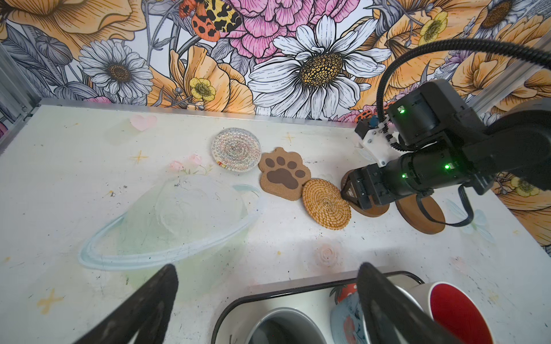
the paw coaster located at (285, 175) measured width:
11.1 centimeters.
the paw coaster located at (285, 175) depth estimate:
41.6 centimeters.
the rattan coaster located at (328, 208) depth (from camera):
38.4 centimeters.
